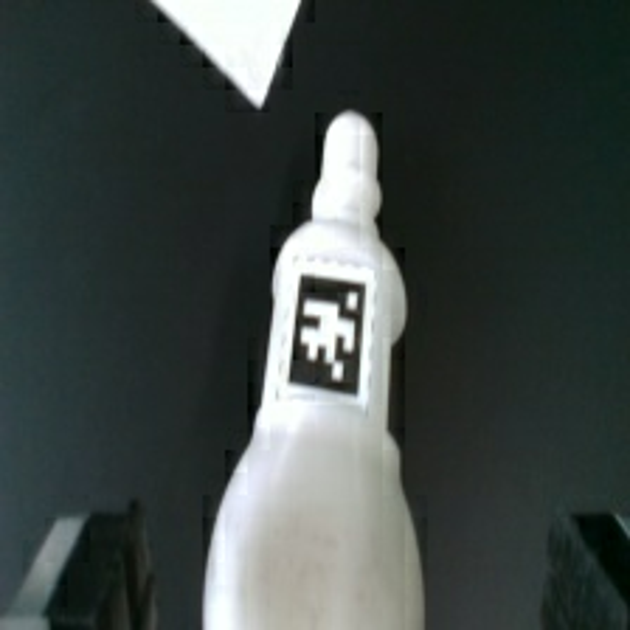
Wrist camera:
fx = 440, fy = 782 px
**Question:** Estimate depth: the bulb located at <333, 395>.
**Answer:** 12.1 centimetres.

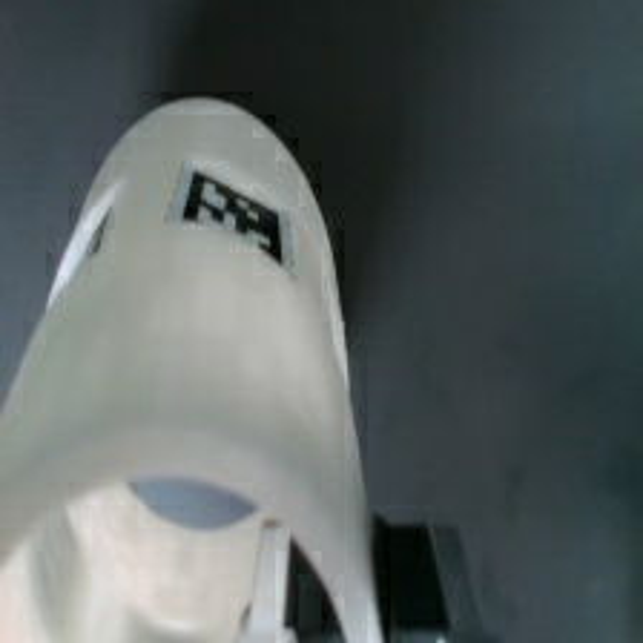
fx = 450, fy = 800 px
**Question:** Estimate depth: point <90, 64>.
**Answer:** 16.0 centimetres.

